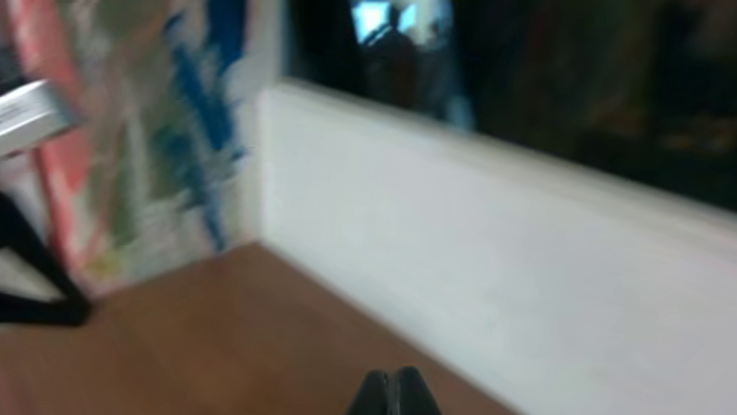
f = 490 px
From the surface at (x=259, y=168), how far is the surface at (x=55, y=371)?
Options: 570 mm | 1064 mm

570 mm

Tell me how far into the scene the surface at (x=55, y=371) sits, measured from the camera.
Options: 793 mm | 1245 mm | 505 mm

793 mm

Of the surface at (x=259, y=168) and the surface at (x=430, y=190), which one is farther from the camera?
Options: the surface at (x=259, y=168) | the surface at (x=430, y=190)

the surface at (x=259, y=168)

